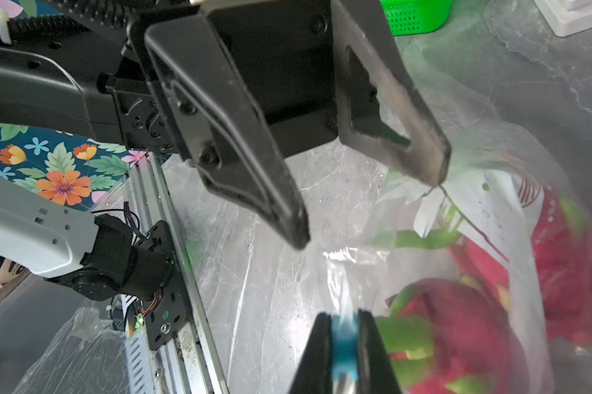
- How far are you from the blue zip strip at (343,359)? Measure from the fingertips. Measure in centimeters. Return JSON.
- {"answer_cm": 2.2}
